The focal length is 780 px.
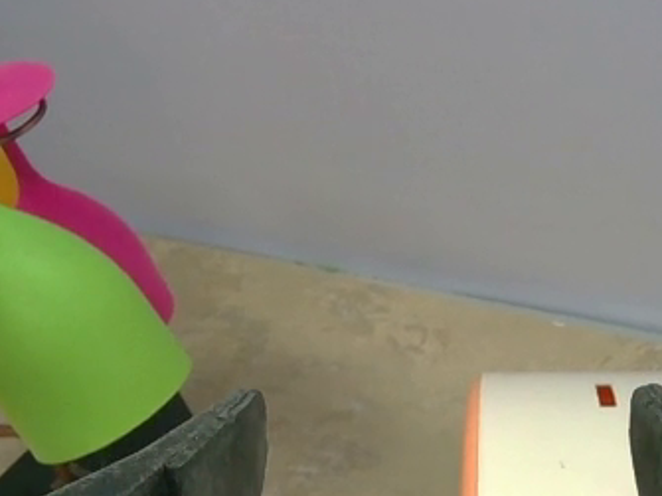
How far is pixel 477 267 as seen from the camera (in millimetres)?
721

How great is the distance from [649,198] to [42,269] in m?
0.442

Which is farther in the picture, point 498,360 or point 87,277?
point 498,360

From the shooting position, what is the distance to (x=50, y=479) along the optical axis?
25.50 inches

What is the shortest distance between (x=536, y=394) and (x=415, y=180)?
0.380m

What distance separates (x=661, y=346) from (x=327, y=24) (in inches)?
15.06

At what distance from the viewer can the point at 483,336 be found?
0.684 meters

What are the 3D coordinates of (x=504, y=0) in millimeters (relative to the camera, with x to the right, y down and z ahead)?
(122, -172, 546)

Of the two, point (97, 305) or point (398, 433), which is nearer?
point (97, 305)

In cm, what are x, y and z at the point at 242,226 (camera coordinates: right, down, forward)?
(-9.0, -2.1, 84.3)

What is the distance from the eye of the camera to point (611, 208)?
0.607 m

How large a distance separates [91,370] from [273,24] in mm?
393

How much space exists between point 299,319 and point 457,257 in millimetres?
162

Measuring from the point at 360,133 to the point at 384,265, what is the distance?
5.83 inches

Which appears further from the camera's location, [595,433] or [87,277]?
[87,277]

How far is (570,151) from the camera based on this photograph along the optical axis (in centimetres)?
59.5

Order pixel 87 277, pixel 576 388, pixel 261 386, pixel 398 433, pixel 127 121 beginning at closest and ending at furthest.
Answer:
pixel 576 388 → pixel 87 277 → pixel 398 433 → pixel 261 386 → pixel 127 121

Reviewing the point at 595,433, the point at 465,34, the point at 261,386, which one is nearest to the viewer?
the point at 595,433

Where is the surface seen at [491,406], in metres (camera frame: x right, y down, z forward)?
(0.069, 0.068, 0.327)

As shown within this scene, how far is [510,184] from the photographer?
643 millimetres

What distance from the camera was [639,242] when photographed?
616 millimetres

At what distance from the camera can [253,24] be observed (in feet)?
2.192

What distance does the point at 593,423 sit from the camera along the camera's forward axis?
306 mm
